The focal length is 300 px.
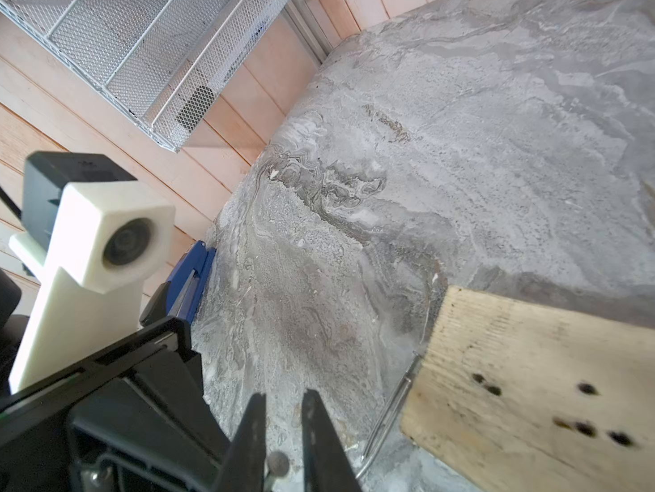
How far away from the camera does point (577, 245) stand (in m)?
0.196

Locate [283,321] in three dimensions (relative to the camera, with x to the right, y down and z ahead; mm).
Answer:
(-48, 72, 307)

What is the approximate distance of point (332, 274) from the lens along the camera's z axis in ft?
0.982

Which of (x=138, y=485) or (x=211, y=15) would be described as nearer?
(x=138, y=485)

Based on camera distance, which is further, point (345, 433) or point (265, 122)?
point (265, 122)

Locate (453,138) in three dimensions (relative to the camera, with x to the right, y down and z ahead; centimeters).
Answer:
(11.3, -9.2, 29.2)

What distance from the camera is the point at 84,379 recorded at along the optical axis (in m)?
0.100

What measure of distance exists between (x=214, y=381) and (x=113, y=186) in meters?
0.283

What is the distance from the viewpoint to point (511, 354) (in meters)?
0.152

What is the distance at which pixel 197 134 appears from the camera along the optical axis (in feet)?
1.768

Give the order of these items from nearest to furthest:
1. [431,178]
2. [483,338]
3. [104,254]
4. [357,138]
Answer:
[104,254] < [483,338] < [431,178] < [357,138]

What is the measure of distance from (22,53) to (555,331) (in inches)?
25.58

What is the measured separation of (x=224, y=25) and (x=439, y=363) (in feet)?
1.655

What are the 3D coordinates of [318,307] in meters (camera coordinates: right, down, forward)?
(-0.011, 0.054, 0.289)

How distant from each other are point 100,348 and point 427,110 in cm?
34.3

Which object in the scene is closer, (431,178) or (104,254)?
(104,254)

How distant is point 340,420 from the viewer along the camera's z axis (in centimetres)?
22.3

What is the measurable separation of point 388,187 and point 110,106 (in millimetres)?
467

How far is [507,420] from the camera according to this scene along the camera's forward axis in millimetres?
141

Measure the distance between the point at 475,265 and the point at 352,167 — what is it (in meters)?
0.188

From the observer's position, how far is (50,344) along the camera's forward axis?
10.1cm

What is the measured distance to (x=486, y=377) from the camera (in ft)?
0.501

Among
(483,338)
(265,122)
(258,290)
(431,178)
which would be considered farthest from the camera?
(265,122)
